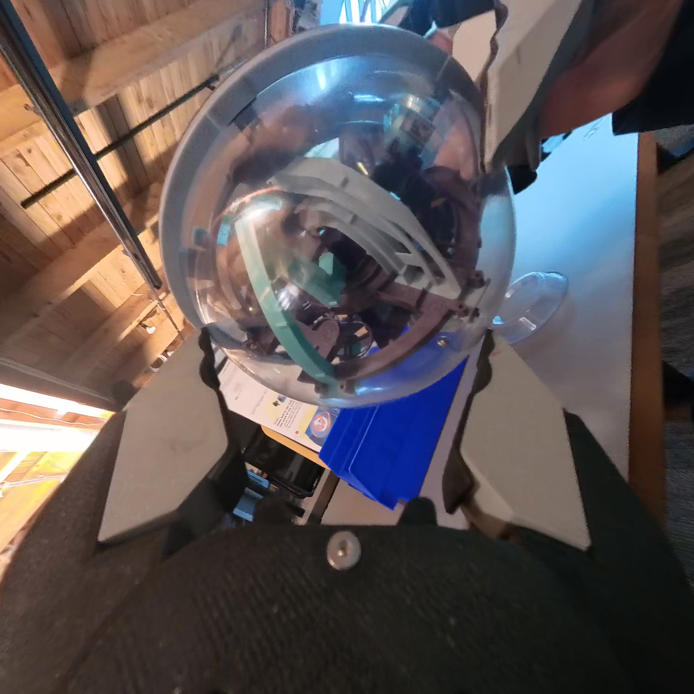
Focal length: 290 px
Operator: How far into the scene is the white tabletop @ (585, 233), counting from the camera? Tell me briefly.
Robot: Estimated at 364 mm.
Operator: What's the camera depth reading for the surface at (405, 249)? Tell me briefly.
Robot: 99 mm from the camera.
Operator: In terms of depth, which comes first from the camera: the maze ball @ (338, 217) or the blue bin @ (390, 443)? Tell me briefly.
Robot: The maze ball, by the look of it.
